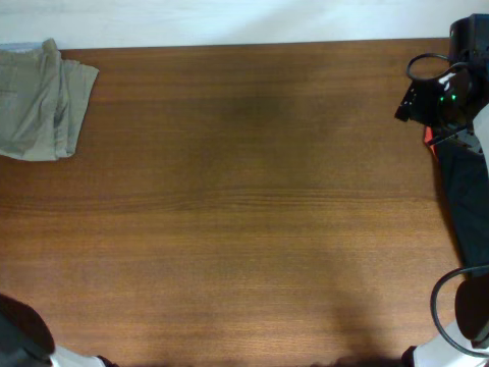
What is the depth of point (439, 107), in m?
0.654
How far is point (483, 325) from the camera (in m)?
0.468
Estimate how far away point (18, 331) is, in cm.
44.6
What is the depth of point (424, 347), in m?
0.667
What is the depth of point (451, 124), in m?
0.648
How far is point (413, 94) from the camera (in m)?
0.713
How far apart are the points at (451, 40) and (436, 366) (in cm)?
43.5
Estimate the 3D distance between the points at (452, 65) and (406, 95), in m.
0.113
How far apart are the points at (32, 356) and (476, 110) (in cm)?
54.2
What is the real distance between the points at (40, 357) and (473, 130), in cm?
63.4
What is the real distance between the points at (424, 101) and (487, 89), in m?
0.191
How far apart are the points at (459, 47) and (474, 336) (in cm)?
35.3
